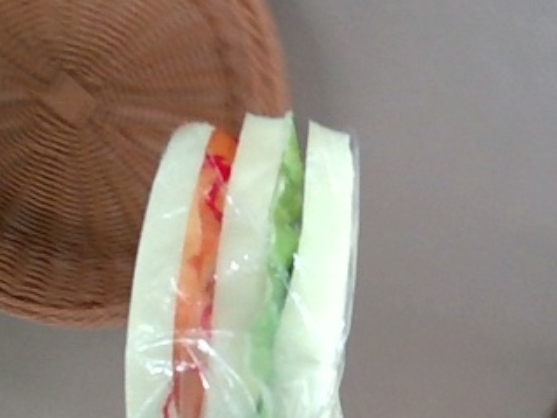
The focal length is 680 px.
What distance separates the point at (257, 91) from the point at (34, 278)?
[A] 0.423 meters
[B] 0.855 meters
[C] 0.103 meters
[D] 0.209 meters
[D] 0.209 meters
What distance separates the point at (27, 275) from the point at (254, 320)?
[A] 0.271 meters
[B] 0.582 meters
[C] 0.185 meters
[D] 0.397 meters
[D] 0.397 meters
What distance separates the point at (503, 142) from the point at (276, 245)?
[A] 0.208 meters
[B] 0.622 meters
[C] 0.120 meters
[D] 0.360 meters
[D] 0.360 meters
is the point at (254, 320) further away than 0.057 meters from cam
[A] Yes
[B] No
[A] Yes
